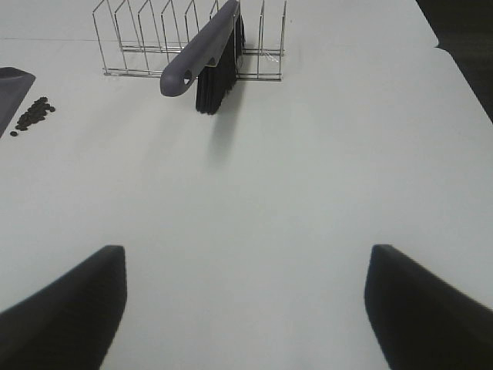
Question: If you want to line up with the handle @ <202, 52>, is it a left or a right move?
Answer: Left.

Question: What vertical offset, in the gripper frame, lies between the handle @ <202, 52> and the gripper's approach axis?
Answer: 4.1 centimeters up.

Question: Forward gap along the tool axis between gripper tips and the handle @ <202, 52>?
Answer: 39.2 centimeters.

